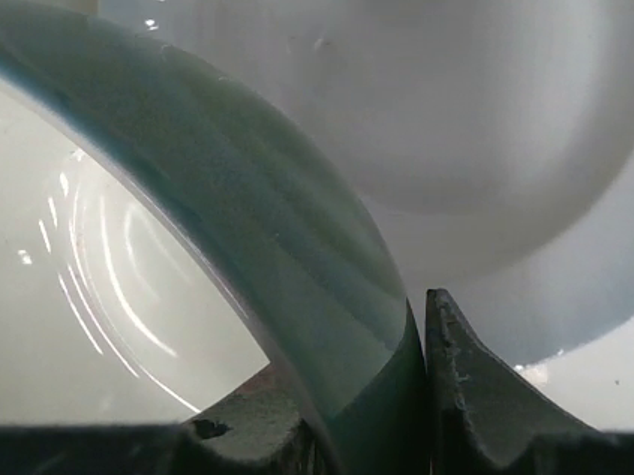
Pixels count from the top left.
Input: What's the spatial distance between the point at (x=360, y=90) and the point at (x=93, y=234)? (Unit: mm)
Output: Around 99 mm.
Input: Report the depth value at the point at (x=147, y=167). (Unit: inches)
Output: Around 3.0 in.
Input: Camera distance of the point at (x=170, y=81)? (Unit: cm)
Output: Around 9.3 cm.
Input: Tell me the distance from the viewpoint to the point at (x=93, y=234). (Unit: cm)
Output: Around 18.6 cm.
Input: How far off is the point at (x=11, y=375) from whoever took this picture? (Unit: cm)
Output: Around 19.0 cm.
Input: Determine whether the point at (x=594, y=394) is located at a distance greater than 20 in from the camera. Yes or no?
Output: No.
